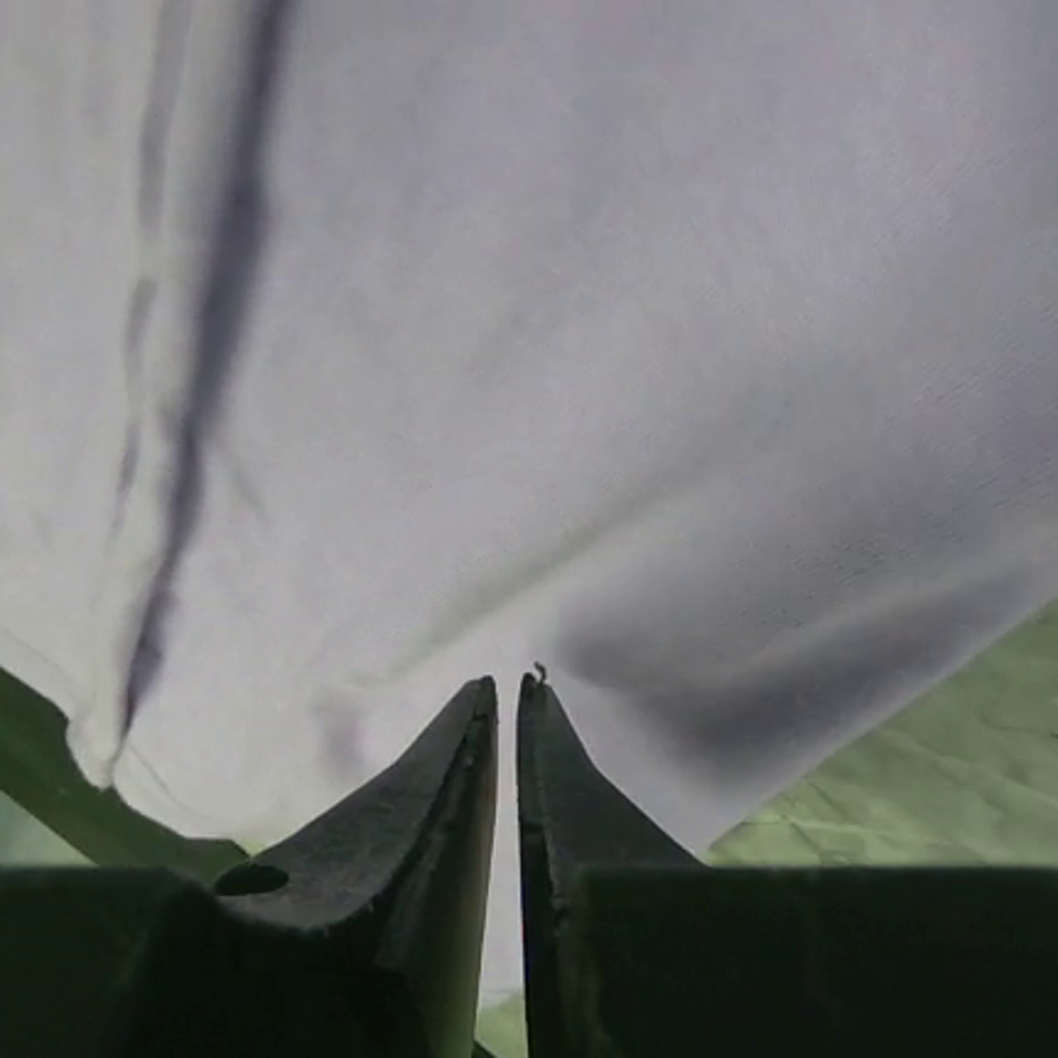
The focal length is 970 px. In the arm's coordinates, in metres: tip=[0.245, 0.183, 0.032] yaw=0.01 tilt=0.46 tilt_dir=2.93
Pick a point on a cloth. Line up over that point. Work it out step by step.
Cloth: at (293, 369)
Going straight down, the gripper lands at: (547, 640)
Offset right in the image ≈ -0.045 m
Offset up in the image ≈ 0.038 m
Image right, in the arm's axes = (cos(yaw), sin(yaw)) = (cos(0.01), sin(0.01)) = (1.000, 0.010)
Image up, in the arm's axes = (-sin(yaw), cos(yaw)) = (-0.010, 1.000)
Move = offset right · image right + offset up · image up = -0.045 · (1.000, 0.010) + 0.038 · (-0.010, 1.000) = (-0.045, 0.038) m
New position = tip + move = (0.245, 0.183) + (-0.045, 0.038) = (0.200, 0.221) m
Length of the move = √((-0.045)² + 0.038²) = 0.059 m
Lined up before moving (within 0.02 m)? 0.059 ≥ 0.02, so no
